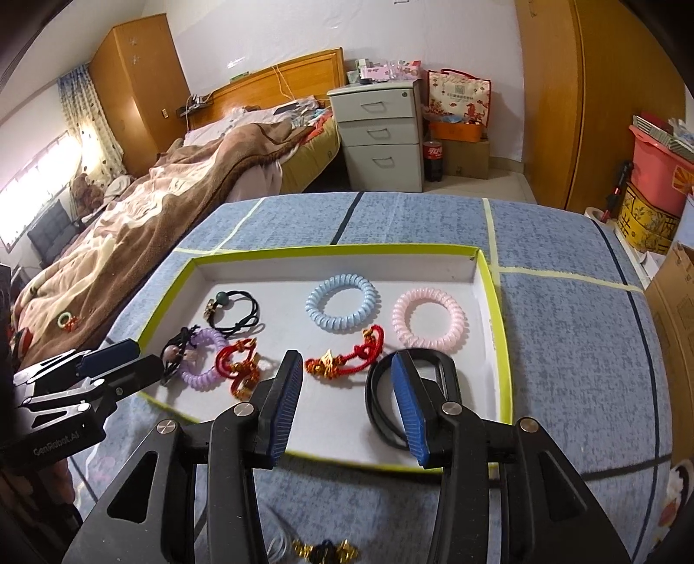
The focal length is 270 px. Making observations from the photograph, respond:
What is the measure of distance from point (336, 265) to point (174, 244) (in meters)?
0.532

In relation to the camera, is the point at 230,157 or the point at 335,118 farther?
the point at 335,118

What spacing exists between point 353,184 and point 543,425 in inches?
55.01

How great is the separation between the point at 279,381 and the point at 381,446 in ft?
0.265

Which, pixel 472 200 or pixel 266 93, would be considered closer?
pixel 472 200

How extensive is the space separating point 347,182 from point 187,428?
148.6 cm

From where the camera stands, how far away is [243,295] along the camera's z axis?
0.233m

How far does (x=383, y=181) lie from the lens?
1.283 metres

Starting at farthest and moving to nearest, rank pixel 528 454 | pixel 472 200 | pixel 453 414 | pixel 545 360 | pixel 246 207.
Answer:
pixel 246 207 > pixel 472 200 > pixel 545 360 > pixel 453 414 > pixel 528 454

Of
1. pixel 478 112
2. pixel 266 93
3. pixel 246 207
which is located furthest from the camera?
pixel 266 93

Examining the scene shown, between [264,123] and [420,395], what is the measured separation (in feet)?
4.516

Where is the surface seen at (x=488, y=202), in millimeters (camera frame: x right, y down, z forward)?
(166, -103, 265)

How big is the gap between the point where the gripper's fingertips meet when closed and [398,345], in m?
0.057

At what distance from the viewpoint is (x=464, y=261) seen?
0.619 ft

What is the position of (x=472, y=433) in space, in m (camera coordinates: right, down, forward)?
(0.037, 0.041, 0.064)

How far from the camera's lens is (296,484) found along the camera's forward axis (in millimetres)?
123

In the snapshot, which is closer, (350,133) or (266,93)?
(350,133)

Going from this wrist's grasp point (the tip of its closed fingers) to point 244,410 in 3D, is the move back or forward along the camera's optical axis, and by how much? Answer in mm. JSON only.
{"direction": "back", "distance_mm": 54}

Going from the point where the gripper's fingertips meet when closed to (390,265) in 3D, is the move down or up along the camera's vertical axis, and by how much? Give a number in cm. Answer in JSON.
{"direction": "up", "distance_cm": 5.7}

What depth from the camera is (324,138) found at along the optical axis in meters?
1.077

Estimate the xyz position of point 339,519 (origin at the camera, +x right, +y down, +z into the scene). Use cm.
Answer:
(-0.3, 12.5, 10.6)

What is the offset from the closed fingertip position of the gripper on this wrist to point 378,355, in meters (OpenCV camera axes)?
(0.021, 0.005, 0.041)

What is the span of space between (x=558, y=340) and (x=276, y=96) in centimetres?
190.5

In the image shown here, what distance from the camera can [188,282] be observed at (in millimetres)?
246

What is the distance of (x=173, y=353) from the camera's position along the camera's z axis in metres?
0.180

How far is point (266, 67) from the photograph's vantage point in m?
1.248

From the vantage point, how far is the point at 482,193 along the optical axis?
119.1 cm
